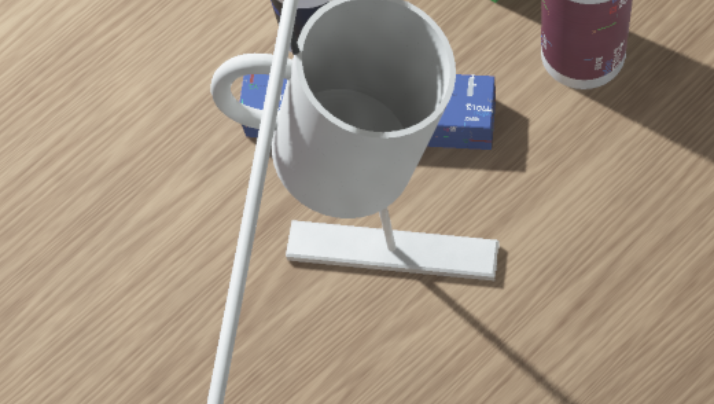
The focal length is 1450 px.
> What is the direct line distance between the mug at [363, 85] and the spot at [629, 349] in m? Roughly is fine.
0.37
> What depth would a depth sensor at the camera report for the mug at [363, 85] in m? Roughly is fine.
0.79
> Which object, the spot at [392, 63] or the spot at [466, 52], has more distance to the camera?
spot at [466, 52]
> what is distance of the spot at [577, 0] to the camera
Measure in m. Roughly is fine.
1.03
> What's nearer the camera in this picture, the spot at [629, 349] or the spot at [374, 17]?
spot at [374, 17]
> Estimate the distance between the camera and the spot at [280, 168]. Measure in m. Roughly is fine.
0.77
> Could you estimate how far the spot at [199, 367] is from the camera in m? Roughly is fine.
1.09
